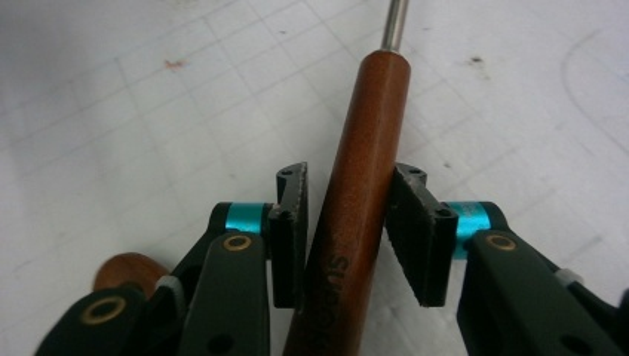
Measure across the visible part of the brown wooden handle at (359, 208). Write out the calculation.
True size: about 1.5 cm
Endpoints: (325, 200), (384, 215)
Size in pixels = sqrt((384 - 325)^2 + (215 - 200)^2) = 61 px
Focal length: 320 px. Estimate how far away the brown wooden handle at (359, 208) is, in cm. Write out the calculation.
Distance = focal length * true size / size in pixels = 320 * 1.5 / 61 = 7.9 cm
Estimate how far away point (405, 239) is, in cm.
7.9
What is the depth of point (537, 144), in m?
0.121
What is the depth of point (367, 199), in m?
0.079
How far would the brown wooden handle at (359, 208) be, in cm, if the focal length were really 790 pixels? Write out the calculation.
Distance = focal length * true size / size in pixels = 790 * 1.5 / 61 = 19.4 cm
